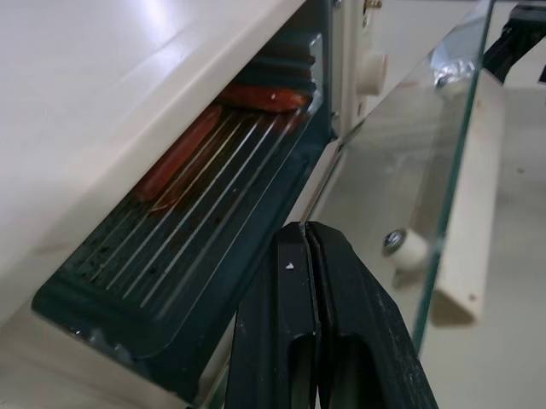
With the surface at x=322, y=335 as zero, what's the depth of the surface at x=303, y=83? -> Along the viewing axis, the surface at x=303, y=83 lies beyond the surface at x=322, y=335 by 21.6 cm.
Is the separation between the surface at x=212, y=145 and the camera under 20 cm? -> no
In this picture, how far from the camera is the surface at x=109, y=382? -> The surface at x=109, y=382 sits 12.5 cm from the camera.
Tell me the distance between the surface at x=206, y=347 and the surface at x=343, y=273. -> The distance separating the surface at x=206, y=347 and the surface at x=343, y=273 is roughly 16.3 cm.
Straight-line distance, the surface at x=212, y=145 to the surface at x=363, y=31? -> The distance of the surface at x=212, y=145 from the surface at x=363, y=31 is about 15.6 cm.
